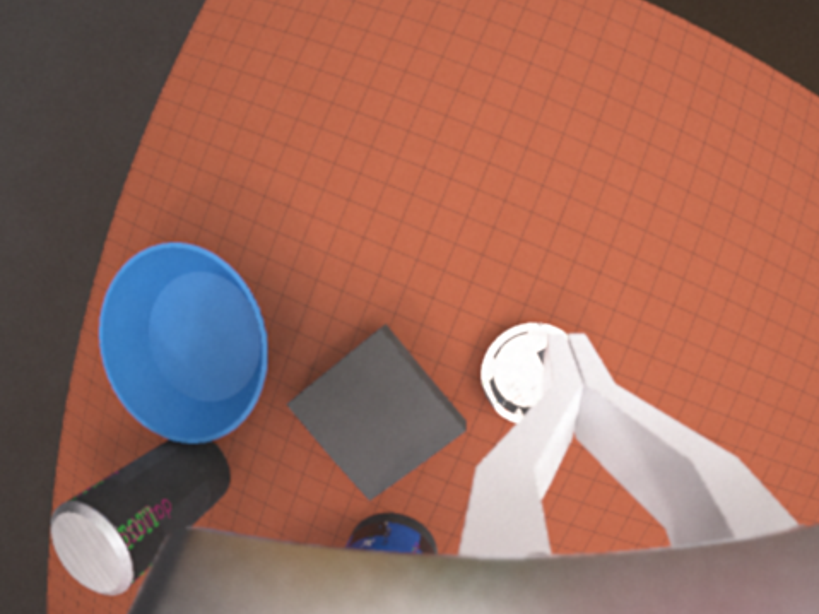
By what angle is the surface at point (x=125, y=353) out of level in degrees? 66
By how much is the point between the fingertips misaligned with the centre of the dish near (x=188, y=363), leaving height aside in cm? 19.4
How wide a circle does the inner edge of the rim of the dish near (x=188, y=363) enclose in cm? 11.4
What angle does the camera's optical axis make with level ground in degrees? 82
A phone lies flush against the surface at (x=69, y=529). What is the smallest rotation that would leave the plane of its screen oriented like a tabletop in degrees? 0
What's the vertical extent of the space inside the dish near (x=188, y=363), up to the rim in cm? 3.4
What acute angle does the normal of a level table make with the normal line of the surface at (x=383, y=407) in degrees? 0
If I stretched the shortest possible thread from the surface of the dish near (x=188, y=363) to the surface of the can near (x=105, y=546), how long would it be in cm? 0.7
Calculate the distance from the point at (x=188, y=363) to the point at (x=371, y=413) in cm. 12.9
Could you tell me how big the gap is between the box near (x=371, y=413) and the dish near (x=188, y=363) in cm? 1.8
